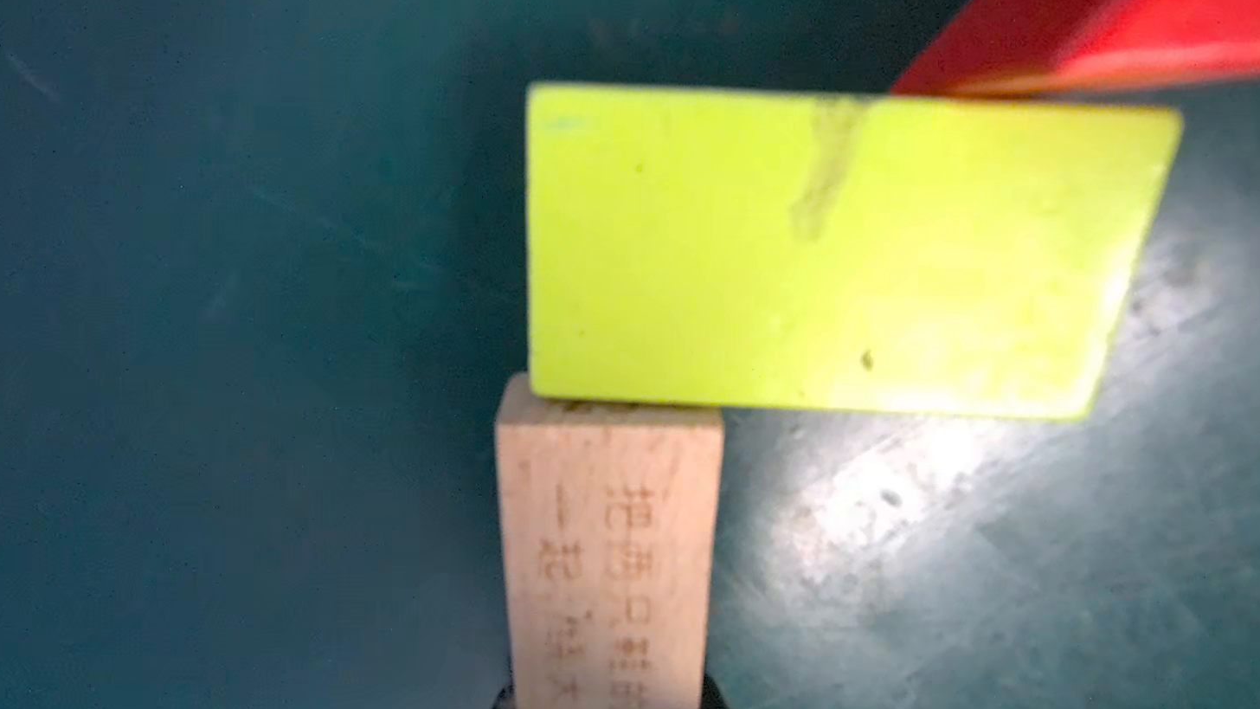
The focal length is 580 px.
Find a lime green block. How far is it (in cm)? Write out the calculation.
Location: (783, 249)
Edges: (528, 240), (1134, 264)
Apparent size = sqrt((1134 - 528)^2 + (264 - 240)^2) = 606 px
Physical size ≈ 5.9 cm
Distance from the camera = focal length * physical size / apparent size = 580 * 5.9 / 606 = 5.6 cm
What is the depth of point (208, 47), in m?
0.067
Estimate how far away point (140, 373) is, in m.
0.080
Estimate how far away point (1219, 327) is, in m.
0.071
